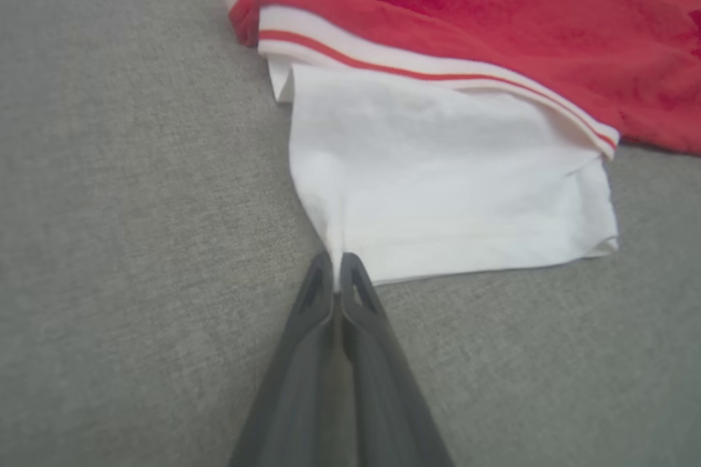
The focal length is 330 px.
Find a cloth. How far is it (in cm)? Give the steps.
Pixel: (450, 178)
Endpoints: (449, 272), (458, 92)
Apparent size = √((458 - 449)² + (272 - 92)²) = 180 px
True size ≈ 6.6 cm
Depth = focal length × true size / apparent size = 330 × 6.6 / 180 = 12.1 cm
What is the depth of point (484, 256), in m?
0.12
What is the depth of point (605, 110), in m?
0.15
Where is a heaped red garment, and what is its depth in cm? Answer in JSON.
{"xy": [646, 49], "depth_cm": 18.2}
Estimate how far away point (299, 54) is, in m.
0.12
